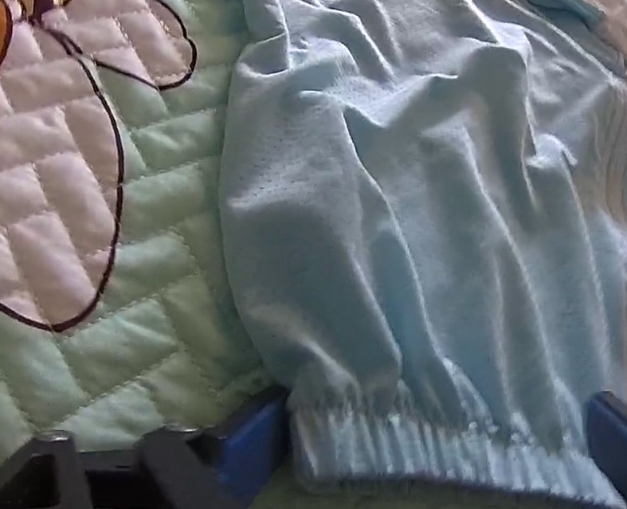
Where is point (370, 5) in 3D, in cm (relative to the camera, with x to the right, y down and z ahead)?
(2.1, -10.9, 24.4)

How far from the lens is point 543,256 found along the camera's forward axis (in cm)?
23.1

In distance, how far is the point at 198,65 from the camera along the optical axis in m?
0.19

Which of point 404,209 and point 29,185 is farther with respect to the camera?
point 404,209

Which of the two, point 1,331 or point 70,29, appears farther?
point 70,29

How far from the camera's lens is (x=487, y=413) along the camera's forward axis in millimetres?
175

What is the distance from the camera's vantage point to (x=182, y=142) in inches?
6.83

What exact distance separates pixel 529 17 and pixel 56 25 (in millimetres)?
268

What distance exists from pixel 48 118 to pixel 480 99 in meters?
0.18

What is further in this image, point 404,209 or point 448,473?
point 404,209

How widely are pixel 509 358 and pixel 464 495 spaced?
0.05 m

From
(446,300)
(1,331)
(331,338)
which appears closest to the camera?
(1,331)

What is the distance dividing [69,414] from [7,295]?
3.1 cm

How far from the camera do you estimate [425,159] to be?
21.5 centimetres

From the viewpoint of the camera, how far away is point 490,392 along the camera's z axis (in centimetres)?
17.8

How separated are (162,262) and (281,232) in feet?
0.11

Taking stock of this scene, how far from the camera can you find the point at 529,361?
19.0 centimetres

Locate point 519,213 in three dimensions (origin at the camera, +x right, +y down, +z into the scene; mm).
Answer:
(85, -17, 236)

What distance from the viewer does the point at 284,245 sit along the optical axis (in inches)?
6.34

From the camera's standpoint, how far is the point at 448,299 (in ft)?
0.62

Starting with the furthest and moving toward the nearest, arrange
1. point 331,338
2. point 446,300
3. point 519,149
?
1. point 519,149
2. point 446,300
3. point 331,338

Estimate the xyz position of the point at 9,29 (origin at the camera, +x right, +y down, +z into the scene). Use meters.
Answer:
(-0.096, -0.067, 0.156)

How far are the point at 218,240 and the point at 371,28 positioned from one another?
12.7cm
